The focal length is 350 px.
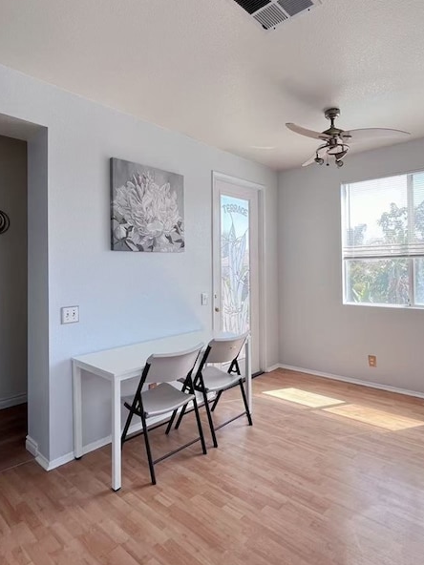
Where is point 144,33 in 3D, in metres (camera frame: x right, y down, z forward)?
(-0.37, -1.38, 1.87)

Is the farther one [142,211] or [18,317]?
[18,317]

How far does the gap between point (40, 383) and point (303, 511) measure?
1950mm

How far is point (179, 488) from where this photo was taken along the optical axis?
7.48 ft

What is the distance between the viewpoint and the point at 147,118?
9.90 ft

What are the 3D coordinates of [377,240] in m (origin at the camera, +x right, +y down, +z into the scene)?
(1.89, -0.48, 3.77)

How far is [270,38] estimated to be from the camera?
1845 millimetres

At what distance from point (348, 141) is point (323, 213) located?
1.53 meters

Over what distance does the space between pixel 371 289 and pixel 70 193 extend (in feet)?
10.6

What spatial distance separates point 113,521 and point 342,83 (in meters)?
3.09

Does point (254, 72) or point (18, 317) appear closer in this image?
point (254, 72)

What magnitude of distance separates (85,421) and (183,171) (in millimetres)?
2337

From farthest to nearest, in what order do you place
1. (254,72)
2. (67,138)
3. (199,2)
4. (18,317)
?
(18,317) > (67,138) > (254,72) > (199,2)

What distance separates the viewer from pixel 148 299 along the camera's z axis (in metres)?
3.15

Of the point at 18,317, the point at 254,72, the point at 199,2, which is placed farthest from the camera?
the point at 18,317

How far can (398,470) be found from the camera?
2326mm

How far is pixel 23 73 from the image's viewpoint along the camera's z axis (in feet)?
7.66

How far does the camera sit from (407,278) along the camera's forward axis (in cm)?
357

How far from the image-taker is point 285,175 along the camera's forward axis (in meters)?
4.56

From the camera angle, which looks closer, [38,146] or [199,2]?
[199,2]

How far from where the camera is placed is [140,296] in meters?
3.09

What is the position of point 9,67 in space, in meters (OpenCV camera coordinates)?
(-1.30, -1.40, 2.27)

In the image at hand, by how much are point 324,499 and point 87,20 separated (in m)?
2.97
